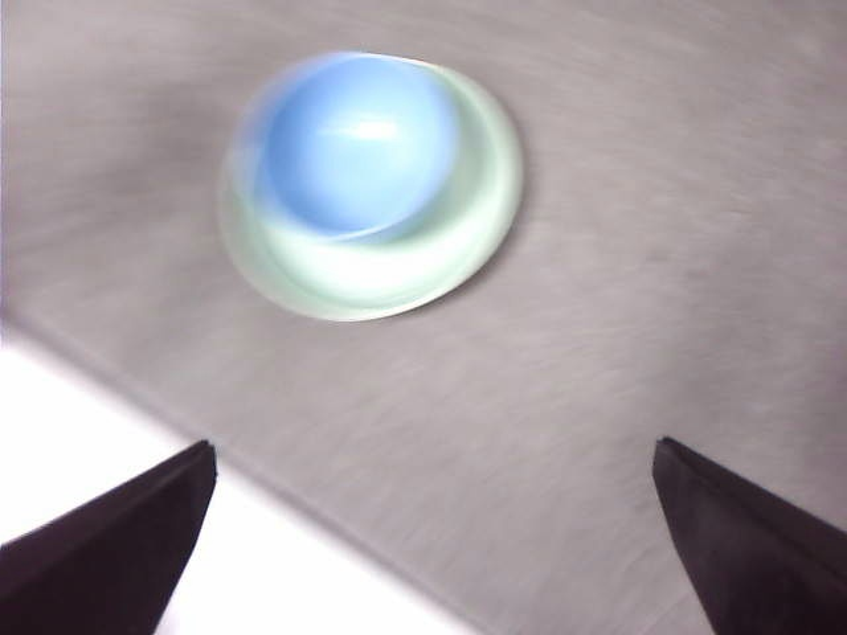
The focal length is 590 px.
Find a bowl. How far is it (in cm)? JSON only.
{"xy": [355, 139], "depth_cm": 42.8}
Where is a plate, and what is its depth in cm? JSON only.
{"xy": [399, 265], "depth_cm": 40.8}
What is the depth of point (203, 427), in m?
0.412
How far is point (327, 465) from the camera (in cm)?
38.7
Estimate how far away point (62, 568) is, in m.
0.080
